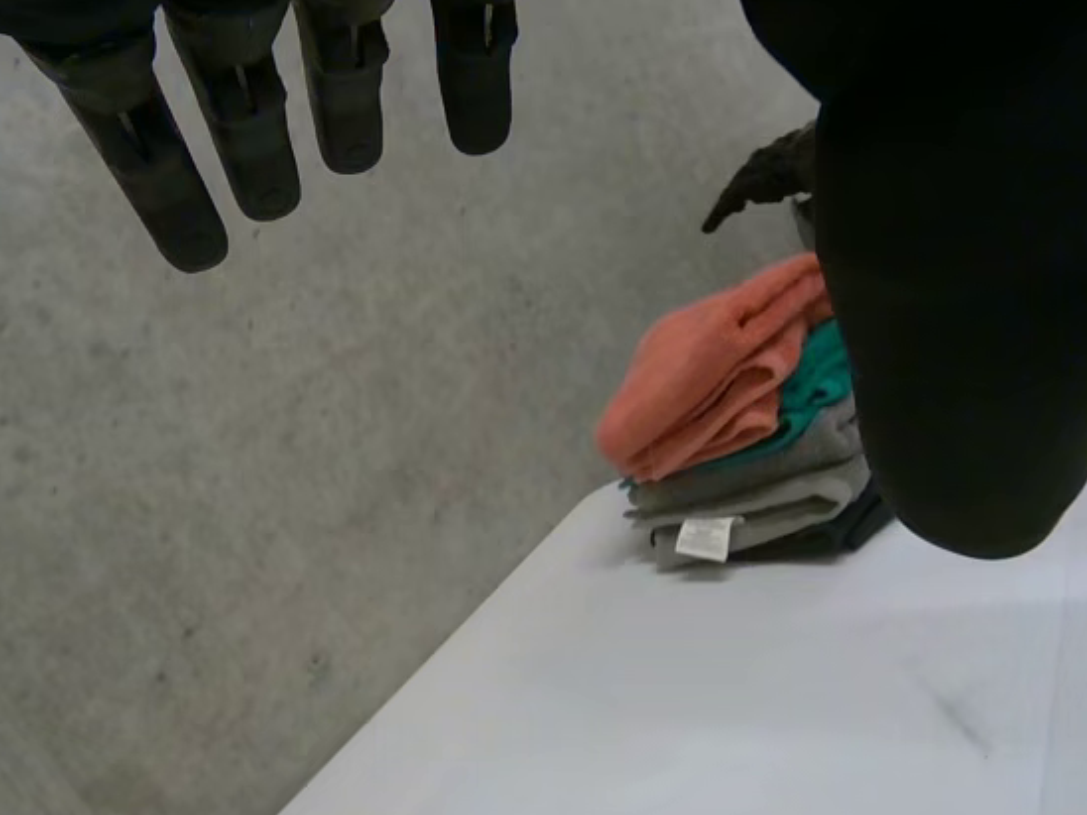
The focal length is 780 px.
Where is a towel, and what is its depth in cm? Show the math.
Position in the image: (772, 512)
Opposite edges: (749, 493), (761, 541)
Span in the image = √((761 - 749)² + (541 - 493)²) = 49 px
Physical span ≈ 3.7 cm
Distance from the camera = focal length · physical span / span in the image = 780 · 3.7 / 49 = 58.9 cm
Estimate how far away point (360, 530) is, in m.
0.765
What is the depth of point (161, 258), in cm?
68.8
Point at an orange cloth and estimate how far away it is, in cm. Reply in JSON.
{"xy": [699, 397], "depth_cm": 56.9}
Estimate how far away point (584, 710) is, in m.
0.539
